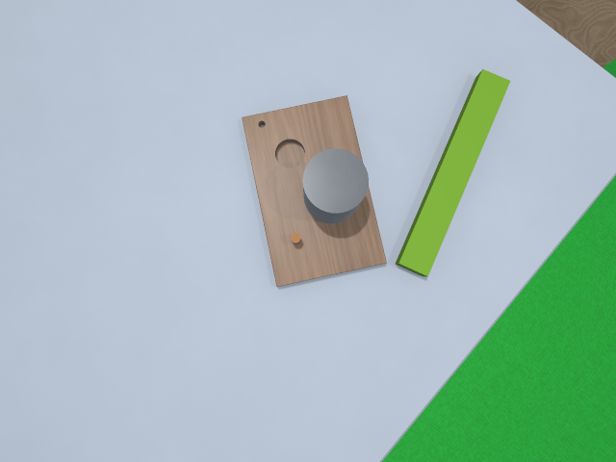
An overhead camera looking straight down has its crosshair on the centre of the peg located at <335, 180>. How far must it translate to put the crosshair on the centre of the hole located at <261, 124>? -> about 74 millimeters
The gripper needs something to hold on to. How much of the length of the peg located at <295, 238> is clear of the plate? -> about 14 millimeters
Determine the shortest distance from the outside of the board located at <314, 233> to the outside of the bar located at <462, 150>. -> about 7 millimeters
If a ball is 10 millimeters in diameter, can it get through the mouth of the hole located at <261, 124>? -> nope
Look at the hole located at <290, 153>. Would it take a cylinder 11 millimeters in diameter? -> yep
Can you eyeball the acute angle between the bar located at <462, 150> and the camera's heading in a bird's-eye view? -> about 26°
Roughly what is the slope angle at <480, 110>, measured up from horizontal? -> about 0°
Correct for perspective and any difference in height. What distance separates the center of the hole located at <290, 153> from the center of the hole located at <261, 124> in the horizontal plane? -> about 30 millimeters
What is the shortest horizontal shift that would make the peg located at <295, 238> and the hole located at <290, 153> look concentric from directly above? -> about 63 millimeters
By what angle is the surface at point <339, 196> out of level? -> about 0°
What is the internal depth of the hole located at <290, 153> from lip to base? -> about 7 millimeters
